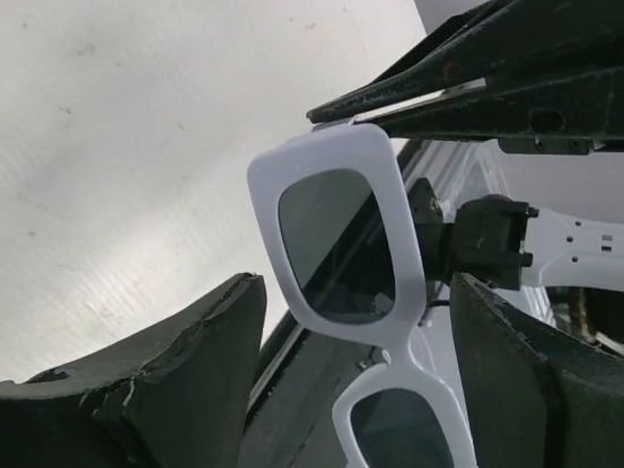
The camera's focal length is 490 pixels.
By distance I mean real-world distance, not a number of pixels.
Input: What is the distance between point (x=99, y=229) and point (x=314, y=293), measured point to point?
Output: Point (x=99, y=229) and point (x=314, y=293) are 19.0cm apart.
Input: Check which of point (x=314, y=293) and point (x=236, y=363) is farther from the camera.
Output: Of point (x=314, y=293) and point (x=236, y=363), the one with the larger depth is point (x=314, y=293).
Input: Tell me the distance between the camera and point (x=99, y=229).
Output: Looking through the camera, point (x=99, y=229) is about 30.1cm away.
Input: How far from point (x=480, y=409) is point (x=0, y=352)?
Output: The distance from point (x=0, y=352) to point (x=480, y=409) is 25.1cm.
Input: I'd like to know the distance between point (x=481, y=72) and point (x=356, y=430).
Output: The Euclidean distance from point (x=481, y=72) to point (x=356, y=430) measures 13.1cm.
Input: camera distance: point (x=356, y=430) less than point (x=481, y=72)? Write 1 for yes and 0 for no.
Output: 0
